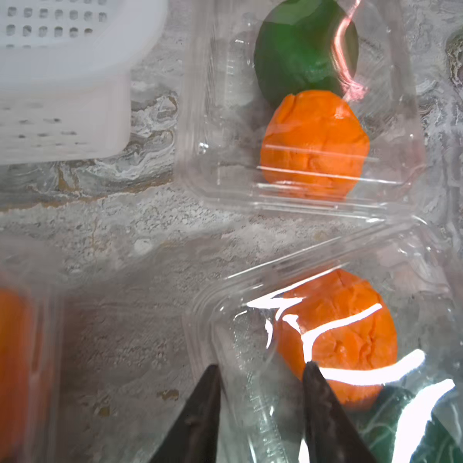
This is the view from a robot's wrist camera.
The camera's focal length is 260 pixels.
Operator: Tool tip moves 7 cm along its heading. Still short of the dark green fruit afterwards?
Robot: Yes.
Operator: left or right for the bright orange
Robot: Right.
Operator: If the end effector should aim straight at the dark green fruit, what in-plane move is needed?
Robot: 2.1 cm to the right and 10.6 cm up.
Operator: How far is the bright orange beyond where the jaws currently end, along the gripper axis?
Robot: 3.3 cm.
